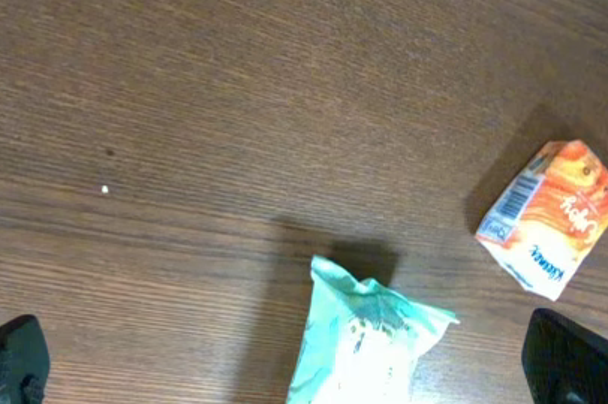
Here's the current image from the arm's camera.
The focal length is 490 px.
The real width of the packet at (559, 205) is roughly 6 cm.
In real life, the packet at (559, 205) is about 8 cm long.
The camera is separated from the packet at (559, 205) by 26 cm.
